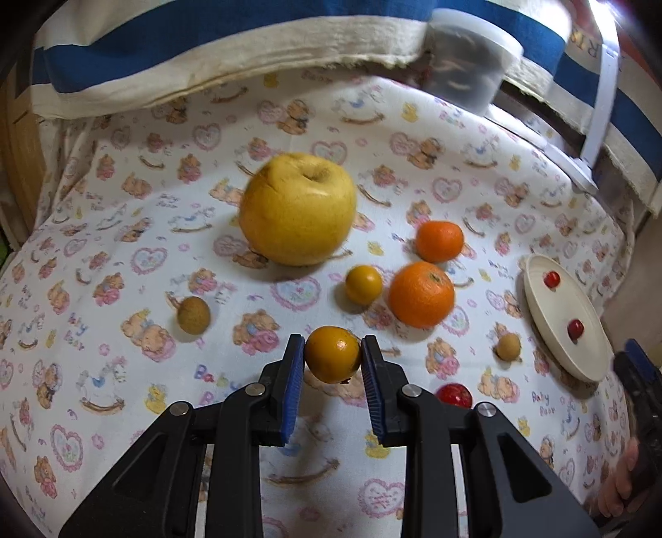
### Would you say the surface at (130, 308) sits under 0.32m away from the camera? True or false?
True.

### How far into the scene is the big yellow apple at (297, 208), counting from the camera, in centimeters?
Close to 15.4cm.

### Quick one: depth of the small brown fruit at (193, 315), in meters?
Somewhere near 0.135m.

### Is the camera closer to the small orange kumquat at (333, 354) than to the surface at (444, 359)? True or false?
True.

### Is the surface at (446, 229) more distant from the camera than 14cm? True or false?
True.

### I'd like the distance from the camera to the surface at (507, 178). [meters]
Depth: 0.220m.

